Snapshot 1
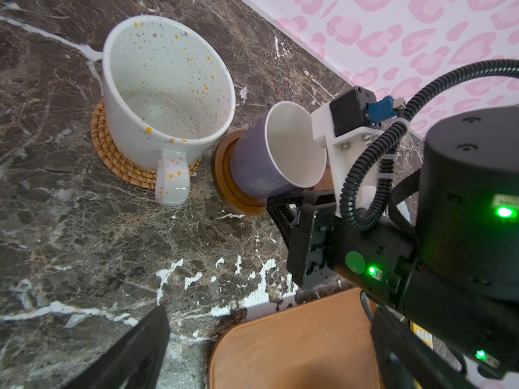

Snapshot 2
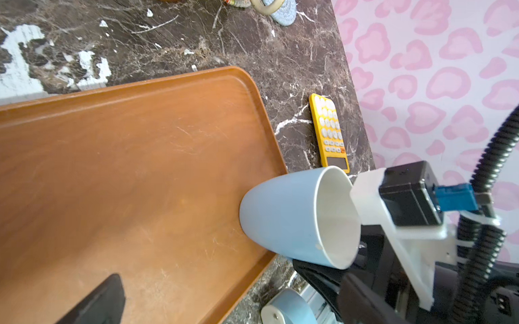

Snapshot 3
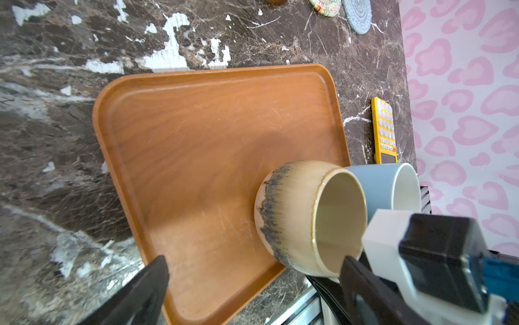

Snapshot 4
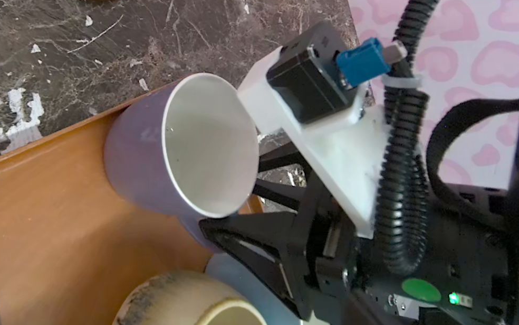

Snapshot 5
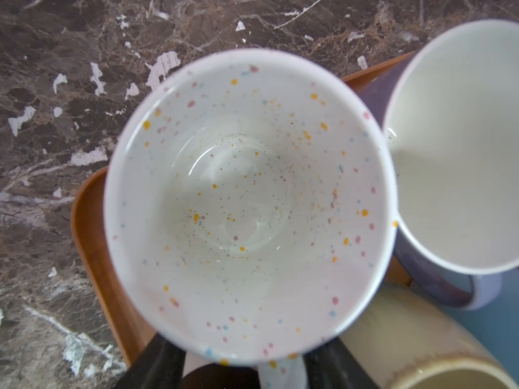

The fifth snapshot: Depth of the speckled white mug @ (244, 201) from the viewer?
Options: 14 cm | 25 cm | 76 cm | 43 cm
14 cm
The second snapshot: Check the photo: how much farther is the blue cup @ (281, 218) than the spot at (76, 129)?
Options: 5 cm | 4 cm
5 cm
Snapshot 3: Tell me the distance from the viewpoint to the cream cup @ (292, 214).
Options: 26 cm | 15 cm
15 cm
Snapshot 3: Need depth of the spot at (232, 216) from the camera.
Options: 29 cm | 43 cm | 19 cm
19 cm
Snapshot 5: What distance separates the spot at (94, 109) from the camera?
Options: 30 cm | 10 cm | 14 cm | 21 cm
14 cm
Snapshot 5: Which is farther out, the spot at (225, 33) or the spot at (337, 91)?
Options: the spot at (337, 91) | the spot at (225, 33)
the spot at (225, 33)
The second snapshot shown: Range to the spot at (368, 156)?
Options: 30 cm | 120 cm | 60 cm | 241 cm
60 cm
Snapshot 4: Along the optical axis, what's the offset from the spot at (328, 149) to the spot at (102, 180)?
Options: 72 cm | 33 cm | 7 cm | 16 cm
7 cm
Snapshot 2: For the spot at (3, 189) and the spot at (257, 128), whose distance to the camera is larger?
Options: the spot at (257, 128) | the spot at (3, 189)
the spot at (257, 128)
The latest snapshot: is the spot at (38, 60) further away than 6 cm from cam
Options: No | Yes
Yes
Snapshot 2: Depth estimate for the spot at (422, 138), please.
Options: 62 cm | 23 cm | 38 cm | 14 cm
62 cm
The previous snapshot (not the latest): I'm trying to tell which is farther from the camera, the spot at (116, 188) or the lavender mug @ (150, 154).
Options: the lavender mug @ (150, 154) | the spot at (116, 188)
the spot at (116, 188)
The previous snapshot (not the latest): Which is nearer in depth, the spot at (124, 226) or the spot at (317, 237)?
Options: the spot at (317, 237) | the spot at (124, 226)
the spot at (317, 237)
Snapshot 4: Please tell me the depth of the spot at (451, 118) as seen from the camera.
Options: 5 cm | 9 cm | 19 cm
19 cm
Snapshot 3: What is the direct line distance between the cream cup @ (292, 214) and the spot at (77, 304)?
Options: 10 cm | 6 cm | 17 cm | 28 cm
17 cm
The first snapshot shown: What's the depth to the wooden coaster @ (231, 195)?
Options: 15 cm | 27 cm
27 cm
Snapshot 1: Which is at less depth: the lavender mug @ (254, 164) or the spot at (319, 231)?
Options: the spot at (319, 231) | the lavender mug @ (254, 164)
the spot at (319, 231)
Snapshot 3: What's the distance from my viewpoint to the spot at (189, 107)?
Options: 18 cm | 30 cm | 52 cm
18 cm
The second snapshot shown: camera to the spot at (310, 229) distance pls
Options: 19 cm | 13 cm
19 cm
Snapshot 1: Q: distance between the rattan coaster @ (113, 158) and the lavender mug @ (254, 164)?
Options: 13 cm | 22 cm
13 cm
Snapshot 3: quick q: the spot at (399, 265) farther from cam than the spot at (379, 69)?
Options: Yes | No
No
